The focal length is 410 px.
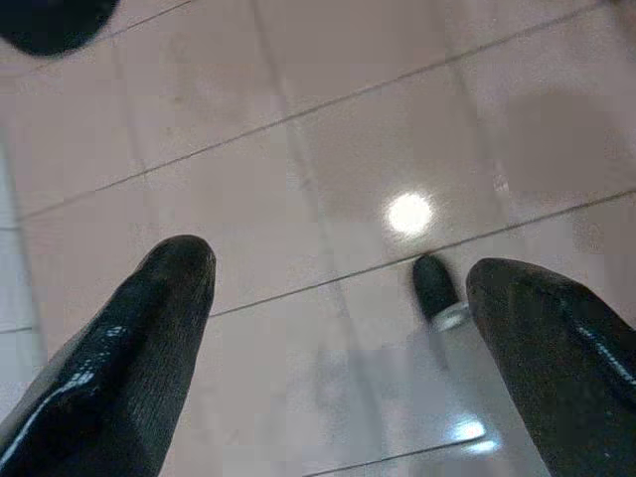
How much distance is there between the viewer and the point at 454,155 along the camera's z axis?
2.062 feet

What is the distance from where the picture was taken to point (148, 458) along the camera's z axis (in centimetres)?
6.8

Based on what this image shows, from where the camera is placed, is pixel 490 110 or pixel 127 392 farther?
pixel 490 110

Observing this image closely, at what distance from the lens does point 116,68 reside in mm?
807

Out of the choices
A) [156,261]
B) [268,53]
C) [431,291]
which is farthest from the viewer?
[268,53]

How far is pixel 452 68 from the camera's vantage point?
641 mm

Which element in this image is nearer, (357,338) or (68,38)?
(357,338)

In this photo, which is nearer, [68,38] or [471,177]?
[471,177]

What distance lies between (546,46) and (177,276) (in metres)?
0.723

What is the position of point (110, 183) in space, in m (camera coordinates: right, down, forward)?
(-0.408, -0.108, 0.784)

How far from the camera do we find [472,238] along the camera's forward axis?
612 millimetres

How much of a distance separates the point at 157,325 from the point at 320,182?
615 mm

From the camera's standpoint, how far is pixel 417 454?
0.601 meters

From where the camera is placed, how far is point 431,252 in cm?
62.3

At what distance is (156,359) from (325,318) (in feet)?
1.968

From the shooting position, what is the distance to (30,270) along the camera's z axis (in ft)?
2.572

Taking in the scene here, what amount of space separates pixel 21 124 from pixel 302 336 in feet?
2.423

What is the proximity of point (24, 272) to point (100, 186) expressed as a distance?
0.218m

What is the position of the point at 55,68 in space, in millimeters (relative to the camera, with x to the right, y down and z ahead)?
(-554, -356, 838)

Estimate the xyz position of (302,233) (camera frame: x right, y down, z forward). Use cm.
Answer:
(-3.0, -0.9, 67.4)

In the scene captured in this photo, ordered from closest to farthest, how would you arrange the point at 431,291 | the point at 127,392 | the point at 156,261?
the point at 127,392
the point at 156,261
the point at 431,291

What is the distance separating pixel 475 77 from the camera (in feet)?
2.076

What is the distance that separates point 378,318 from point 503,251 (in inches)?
8.35
